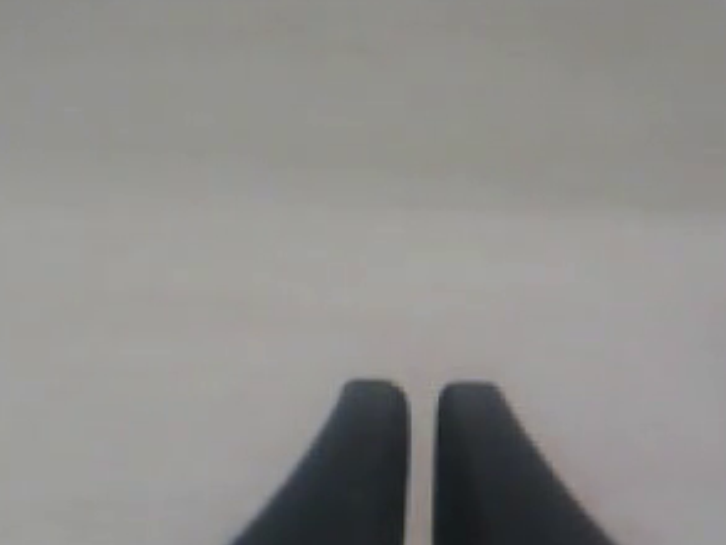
The actual distance between the surface at (699, 40) and the surface at (600, 110) is close to 94 millimetres.
The camera sees the surface at (73, 95) at a depth of 584 millimetres.
As the crow flies, the surface at (73, 95) to the surface at (325, 516) is 523 millimetres.
Seen from the camera, the surface at (325, 516) lies at a depth of 89 millimetres.
The real-world distance between the surface at (662, 201) and the surface at (417, 16) is approximately 213 millimetres.
The z-distance from the camera to the surface at (417, 16) is 645 millimetres.
The surface at (699, 40) lies at roughly 606 millimetres from the camera.
Out of the surface at (662, 201) and the surface at (675, 464), closest to the camera is the surface at (675, 464).
